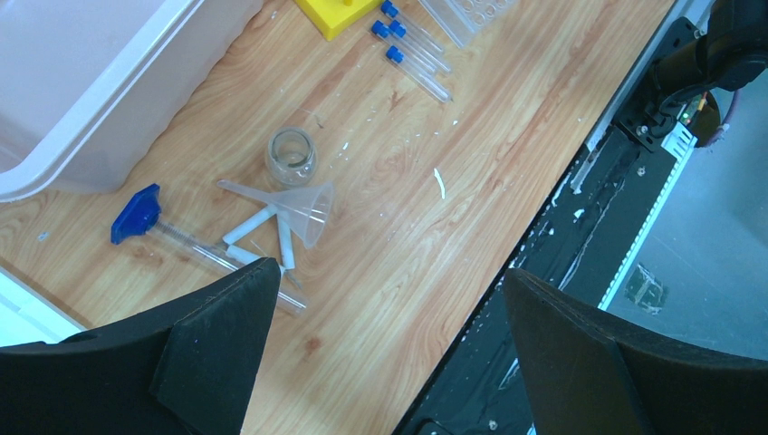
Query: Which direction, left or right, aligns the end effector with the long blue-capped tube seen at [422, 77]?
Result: right
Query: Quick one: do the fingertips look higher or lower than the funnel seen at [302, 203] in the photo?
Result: lower
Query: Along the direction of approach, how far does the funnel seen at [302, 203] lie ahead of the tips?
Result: 15.3 cm
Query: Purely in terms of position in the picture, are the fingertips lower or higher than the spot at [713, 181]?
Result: lower
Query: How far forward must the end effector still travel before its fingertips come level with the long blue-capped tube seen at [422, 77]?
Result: 31.2 cm
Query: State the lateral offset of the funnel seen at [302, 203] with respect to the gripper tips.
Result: left: 8.1 cm
